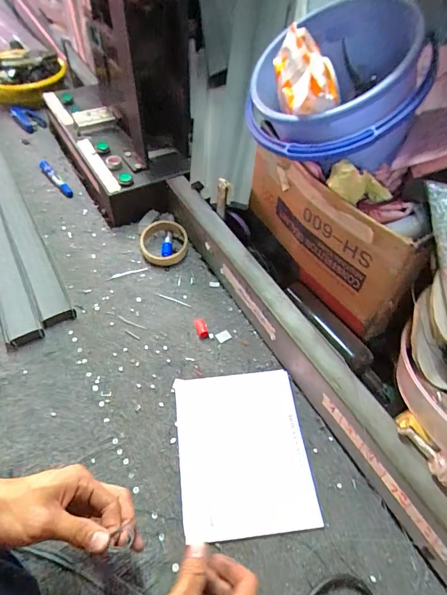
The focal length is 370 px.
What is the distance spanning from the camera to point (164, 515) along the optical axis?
1.448ft

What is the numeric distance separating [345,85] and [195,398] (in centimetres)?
51.3

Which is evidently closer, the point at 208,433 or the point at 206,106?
the point at 208,433

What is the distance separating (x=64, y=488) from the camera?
1.135ft

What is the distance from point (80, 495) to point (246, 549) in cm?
20.0

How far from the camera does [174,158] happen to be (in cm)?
80.8

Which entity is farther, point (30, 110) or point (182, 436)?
point (30, 110)

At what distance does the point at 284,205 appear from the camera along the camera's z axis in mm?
592

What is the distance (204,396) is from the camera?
1.769ft

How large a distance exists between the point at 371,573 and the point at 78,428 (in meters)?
0.39

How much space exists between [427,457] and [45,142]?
1.08 metres

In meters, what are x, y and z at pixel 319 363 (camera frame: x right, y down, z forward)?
(0.129, 0.088, 0.500)

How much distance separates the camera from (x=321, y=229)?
1.701ft

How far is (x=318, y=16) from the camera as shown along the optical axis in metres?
0.50

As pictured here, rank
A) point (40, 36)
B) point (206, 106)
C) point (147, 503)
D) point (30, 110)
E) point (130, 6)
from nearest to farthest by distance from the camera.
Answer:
point (147, 503) < point (130, 6) < point (206, 106) < point (30, 110) < point (40, 36)

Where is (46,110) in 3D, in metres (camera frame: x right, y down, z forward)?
(-0.471, -0.498, 0.994)

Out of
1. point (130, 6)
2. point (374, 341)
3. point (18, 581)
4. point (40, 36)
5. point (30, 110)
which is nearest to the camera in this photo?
point (18, 581)

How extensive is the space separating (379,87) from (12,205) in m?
0.74

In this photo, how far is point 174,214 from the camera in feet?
2.56

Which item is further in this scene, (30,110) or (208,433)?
(30,110)

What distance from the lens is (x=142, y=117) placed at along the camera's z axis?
2.721 ft

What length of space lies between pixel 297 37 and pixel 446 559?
58.4 centimetres

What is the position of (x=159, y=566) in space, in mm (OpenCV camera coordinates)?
(-70, 294, 408)
